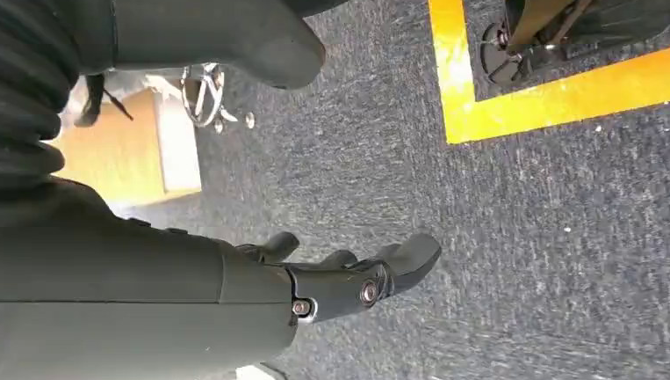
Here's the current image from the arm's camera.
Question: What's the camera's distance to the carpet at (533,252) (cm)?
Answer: 56.8 centimeters

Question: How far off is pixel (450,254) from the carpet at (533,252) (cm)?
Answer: 14.1 centimeters

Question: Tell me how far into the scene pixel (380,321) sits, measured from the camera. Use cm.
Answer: 80.9 centimeters

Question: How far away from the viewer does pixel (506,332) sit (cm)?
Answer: 60.9 centimeters

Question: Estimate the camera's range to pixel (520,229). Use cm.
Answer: 57.9 centimeters

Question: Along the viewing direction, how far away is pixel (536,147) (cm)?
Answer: 55.4 centimeters

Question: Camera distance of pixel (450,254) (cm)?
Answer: 67.2 centimeters

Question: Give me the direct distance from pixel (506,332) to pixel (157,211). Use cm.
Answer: 159.9 centimeters

